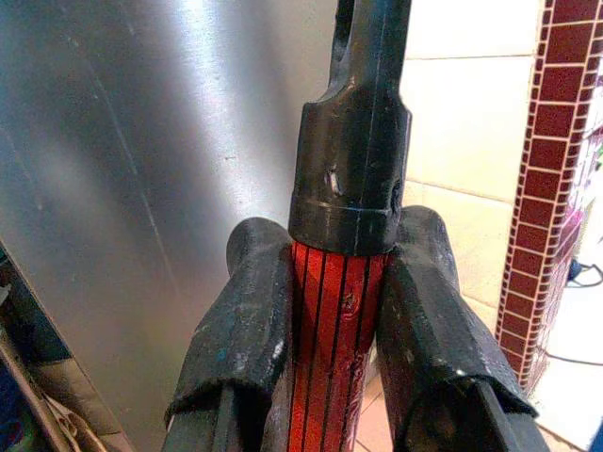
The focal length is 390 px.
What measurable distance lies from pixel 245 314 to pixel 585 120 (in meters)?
0.624

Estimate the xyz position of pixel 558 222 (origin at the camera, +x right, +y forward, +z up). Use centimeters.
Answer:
(40.5, 60.2, 0.5)

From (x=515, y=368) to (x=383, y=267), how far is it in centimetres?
86.8

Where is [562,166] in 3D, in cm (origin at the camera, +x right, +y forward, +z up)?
(38.3, 56.1, 8.8)

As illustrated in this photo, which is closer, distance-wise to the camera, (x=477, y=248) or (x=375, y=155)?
(x=375, y=155)

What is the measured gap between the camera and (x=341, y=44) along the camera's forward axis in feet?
0.230

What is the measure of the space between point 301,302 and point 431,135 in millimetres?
707

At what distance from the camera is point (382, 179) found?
7.1cm

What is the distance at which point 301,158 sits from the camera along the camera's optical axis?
2.90 inches

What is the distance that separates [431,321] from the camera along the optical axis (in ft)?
0.199

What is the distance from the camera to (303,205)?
0.075m

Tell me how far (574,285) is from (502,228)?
0.651m

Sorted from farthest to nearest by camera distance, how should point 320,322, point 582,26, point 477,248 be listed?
point 477,248 → point 582,26 → point 320,322

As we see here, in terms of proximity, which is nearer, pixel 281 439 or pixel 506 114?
pixel 281 439

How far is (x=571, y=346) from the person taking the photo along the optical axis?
95.1 centimetres

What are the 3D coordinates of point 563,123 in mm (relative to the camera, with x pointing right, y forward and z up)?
(368, 536, 144)

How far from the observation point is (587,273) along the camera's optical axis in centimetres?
115.5

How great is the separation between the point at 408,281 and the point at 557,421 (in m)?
0.990

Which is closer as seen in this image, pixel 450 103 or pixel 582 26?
pixel 582 26

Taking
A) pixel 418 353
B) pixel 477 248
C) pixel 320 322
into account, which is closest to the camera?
pixel 418 353

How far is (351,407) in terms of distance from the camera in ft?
0.307

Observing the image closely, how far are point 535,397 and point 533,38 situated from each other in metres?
0.757

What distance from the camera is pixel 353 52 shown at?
6.7cm
